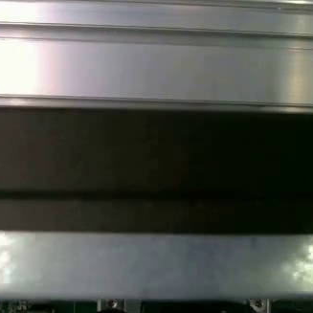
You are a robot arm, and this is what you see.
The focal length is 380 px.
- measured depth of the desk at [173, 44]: 8 in
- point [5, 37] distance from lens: 8 in
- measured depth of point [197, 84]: 8 in
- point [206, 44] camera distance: 8 in
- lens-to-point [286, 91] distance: 8 in
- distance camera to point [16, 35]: 8 in
